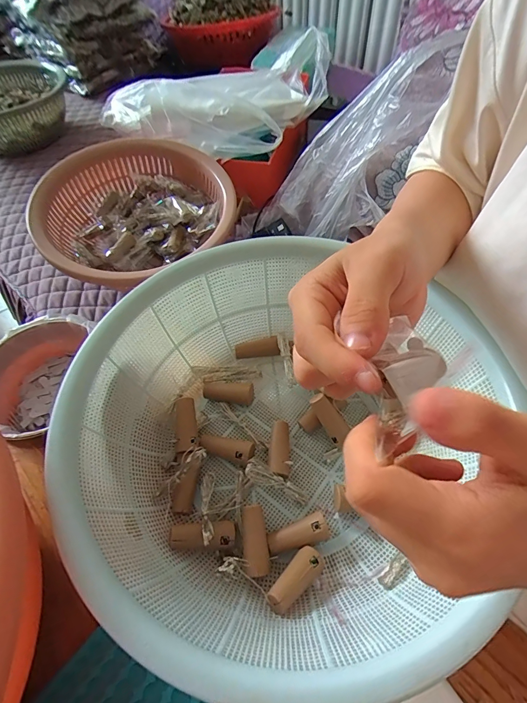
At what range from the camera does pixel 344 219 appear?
0.517 m

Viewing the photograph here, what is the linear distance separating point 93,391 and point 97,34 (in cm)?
112.4

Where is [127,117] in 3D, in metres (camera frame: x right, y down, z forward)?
(-0.231, -0.397, 0.617)

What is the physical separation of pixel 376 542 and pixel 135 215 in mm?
585

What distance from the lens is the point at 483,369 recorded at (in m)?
0.280

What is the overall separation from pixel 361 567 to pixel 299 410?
0.144 meters

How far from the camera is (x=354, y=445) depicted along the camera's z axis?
13.9 cm

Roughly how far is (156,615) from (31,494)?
0.671 ft

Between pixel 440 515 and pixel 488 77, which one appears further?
pixel 488 77

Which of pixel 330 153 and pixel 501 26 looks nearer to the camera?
pixel 501 26

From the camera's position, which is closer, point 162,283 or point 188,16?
point 162,283

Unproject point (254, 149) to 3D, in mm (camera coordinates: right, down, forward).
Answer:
(-13, -316, 568)

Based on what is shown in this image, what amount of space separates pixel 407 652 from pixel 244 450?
17.9 centimetres

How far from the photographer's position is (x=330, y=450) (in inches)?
13.28

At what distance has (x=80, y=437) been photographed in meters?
0.268

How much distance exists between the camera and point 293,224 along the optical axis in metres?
0.649

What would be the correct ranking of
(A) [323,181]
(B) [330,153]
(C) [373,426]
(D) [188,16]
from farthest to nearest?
(D) [188,16], (A) [323,181], (B) [330,153], (C) [373,426]

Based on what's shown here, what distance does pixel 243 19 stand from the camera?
97.9cm

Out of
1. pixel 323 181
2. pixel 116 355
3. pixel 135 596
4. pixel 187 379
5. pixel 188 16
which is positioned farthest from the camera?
pixel 188 16

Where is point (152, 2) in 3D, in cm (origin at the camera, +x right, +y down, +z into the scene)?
(-35.9, -113.3, 118.2)

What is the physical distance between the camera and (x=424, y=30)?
59.3 centimetres

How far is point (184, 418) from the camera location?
33.7 cm

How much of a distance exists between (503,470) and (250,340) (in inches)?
11.87
